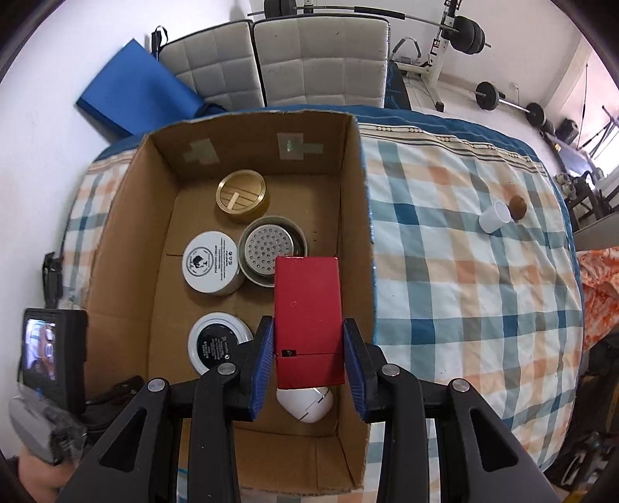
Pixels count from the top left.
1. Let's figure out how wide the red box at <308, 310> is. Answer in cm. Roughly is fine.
3 cm.
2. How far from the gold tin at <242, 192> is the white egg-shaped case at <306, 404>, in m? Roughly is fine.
0.25 m.
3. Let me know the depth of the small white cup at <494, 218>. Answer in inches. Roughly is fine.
10 in.
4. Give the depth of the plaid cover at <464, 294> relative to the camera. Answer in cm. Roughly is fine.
26 cm.
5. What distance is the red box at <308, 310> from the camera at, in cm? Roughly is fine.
11 cm.
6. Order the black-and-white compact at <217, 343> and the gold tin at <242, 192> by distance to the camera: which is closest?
The black-and-white compact.
